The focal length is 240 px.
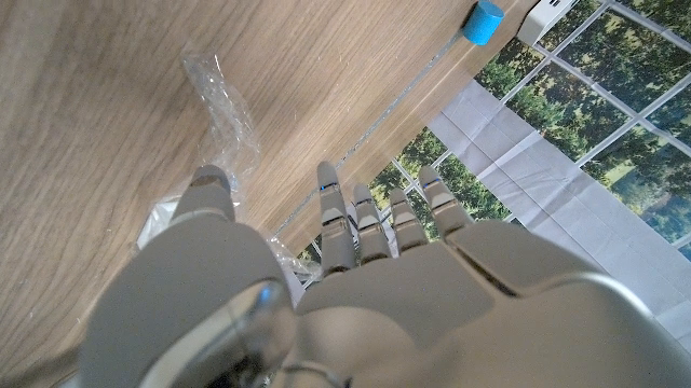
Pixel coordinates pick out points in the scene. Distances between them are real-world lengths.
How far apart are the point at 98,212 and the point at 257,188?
14.8 centimetres

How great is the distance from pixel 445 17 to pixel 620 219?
51.6cm

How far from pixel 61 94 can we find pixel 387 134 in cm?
42.8

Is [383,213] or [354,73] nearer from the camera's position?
[354,73]

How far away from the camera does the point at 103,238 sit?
0.665 feet

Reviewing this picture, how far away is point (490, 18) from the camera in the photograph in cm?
32.0

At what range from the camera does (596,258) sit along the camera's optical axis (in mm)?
488

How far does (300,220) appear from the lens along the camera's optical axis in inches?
20.28

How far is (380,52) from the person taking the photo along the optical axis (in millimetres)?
268

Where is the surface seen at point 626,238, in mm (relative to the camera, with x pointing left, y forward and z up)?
(-560, 471, -70)

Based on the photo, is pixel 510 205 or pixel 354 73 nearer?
pixel 354 73

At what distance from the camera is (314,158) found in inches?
13.84

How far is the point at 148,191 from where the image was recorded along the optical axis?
198 mm

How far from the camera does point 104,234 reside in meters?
0.201

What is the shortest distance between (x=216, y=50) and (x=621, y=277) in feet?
2.440

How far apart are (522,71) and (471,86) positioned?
0.104m

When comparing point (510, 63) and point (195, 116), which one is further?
point (510, 63)

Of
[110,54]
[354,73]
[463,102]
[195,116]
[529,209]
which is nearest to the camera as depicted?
[110,54]

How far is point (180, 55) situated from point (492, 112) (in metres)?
0.637

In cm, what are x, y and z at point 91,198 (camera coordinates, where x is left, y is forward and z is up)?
(17.6, 17.1, 0.1)

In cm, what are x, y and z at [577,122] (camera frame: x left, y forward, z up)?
(-50.0, 50.8, 15.0)

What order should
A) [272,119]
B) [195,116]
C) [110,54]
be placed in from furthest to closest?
[272,119] > [195,116] > [110,54]

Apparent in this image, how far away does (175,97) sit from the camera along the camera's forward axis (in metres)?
0.158
